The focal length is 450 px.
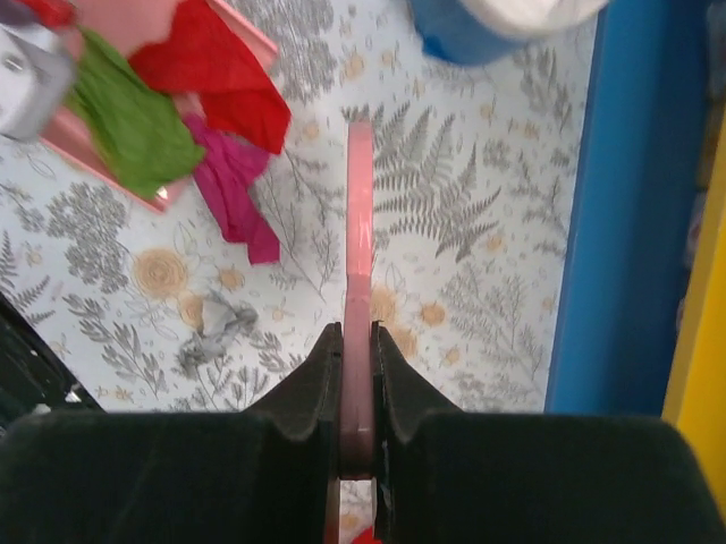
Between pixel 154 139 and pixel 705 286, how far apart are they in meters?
0.361

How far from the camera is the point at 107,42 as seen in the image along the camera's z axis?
11.45 inches

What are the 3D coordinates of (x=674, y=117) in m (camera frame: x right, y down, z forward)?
(0.258, -0.132, 0.365)

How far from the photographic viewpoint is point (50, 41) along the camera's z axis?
15.4 centimetres

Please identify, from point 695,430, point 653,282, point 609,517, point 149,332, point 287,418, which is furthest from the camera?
point 653,282

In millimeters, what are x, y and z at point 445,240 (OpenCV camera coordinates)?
(69, -30, 377)

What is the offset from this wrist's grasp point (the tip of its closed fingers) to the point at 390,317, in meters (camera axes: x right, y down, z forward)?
(0.025, 0.016, 0.237)

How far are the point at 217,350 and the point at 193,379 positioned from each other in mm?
33

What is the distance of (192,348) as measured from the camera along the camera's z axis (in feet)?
1.212

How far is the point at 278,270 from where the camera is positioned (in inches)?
14.33

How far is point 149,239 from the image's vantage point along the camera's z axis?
345 mm

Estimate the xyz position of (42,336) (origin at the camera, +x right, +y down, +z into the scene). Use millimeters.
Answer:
(-255, 47, 350)

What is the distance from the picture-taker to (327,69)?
13.15 inches

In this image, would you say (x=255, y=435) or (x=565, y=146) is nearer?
(x=255, y=435)

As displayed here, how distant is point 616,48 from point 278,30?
0.866 feet

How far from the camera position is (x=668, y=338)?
410 mm

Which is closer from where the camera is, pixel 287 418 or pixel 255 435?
pixel 255 435

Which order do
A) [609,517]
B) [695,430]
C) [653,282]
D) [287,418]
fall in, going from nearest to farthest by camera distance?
[609,517], [287,418], [695,430], [653,282]

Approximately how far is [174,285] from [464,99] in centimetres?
27.5

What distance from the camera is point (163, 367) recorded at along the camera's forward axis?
14.58 inches

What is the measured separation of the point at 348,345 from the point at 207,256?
0.876ft

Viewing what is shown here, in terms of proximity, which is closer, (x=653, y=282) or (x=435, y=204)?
(x=435, y=204)

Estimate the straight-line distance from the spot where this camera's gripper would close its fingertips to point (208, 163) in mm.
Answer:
233

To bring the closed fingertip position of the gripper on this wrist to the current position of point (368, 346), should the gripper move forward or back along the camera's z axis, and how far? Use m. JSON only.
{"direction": "back", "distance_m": 0.030}

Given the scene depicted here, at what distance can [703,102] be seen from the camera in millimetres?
365

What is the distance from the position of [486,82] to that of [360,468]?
337 millimetres

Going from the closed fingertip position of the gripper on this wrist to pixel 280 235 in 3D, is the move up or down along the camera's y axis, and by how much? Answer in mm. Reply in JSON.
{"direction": "up", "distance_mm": 53}
